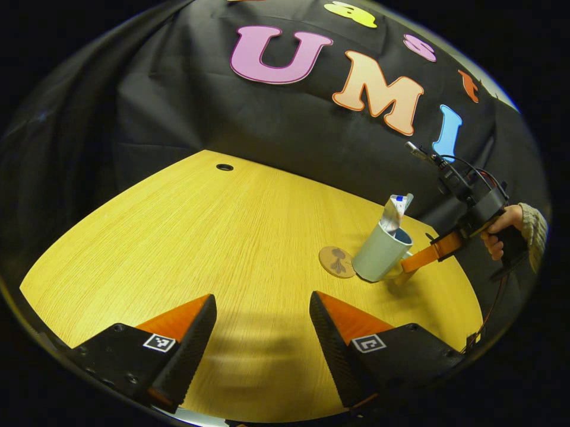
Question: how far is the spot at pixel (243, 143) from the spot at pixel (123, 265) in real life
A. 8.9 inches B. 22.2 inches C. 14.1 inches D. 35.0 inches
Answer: B.

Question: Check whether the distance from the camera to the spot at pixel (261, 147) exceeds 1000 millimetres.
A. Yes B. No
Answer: B.

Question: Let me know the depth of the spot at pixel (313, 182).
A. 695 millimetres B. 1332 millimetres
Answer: A.

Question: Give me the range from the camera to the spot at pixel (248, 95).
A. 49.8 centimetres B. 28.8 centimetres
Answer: A.

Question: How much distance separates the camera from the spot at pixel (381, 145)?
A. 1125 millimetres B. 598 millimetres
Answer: B.

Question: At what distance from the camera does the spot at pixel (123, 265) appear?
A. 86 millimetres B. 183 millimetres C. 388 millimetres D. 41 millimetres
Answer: B.

